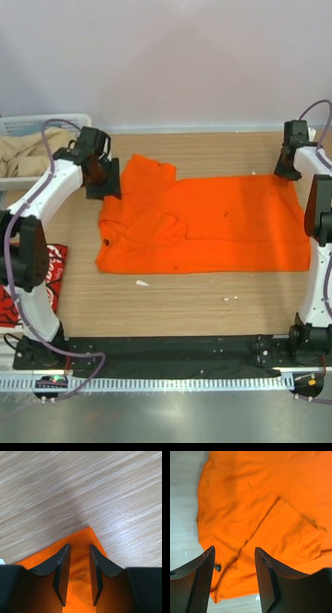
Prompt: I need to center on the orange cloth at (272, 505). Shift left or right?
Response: Right.

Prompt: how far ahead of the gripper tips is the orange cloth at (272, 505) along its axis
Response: About 4.4 in.

